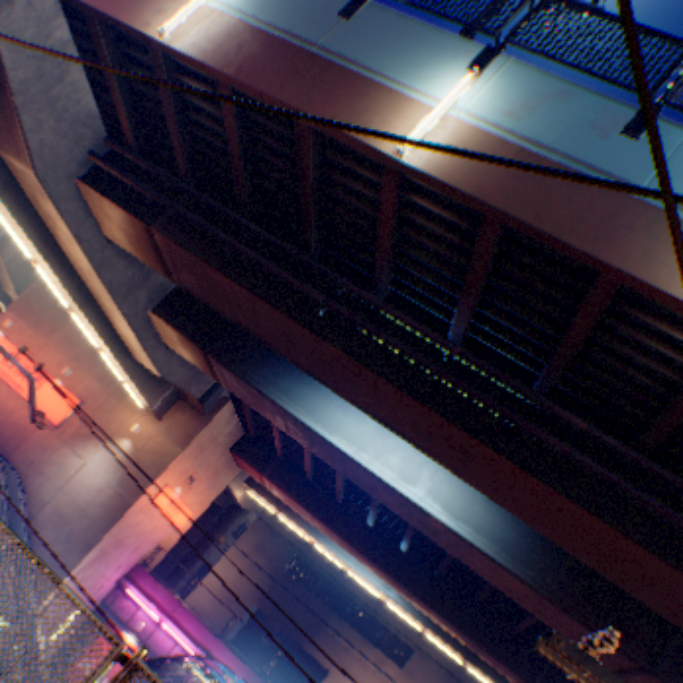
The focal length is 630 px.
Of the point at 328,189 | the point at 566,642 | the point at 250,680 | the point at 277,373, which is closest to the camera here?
the point at 566,642

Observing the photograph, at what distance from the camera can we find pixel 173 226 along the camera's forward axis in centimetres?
1420

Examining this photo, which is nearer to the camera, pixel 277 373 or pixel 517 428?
pixel 517 428

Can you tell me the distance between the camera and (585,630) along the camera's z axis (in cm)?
1482

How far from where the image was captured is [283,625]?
4424 cm

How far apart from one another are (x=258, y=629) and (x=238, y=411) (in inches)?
1001

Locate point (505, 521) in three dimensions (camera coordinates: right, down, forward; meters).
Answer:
(4.06, 4.59, 15.90)

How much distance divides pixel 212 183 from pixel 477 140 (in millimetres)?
6384

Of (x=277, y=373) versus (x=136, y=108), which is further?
(x=277, y=373)

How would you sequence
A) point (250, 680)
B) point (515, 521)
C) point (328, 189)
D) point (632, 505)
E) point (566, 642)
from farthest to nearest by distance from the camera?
1. point (250, 680)
2. point (515, 521)
3. point (328, 189)
4. point (632, 505)
5. point (566, 642)

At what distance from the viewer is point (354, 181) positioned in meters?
11.6

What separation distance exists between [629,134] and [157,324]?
14.5 m

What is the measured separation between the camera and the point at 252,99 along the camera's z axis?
11224 millimetres

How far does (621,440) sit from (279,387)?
949 cm

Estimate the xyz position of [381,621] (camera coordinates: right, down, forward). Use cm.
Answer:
(296, 2071, 4434)

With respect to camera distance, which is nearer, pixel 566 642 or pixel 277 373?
pixel 566 642

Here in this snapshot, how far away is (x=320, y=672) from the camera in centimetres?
4417

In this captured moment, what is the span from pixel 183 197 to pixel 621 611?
45.6 feet

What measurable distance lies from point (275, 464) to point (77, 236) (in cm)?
1572

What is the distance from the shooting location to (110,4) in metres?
12.4

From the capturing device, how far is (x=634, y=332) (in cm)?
980

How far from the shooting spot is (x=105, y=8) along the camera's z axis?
12380 millimetres

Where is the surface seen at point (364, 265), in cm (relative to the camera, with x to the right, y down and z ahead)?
(36, -138, 1290)
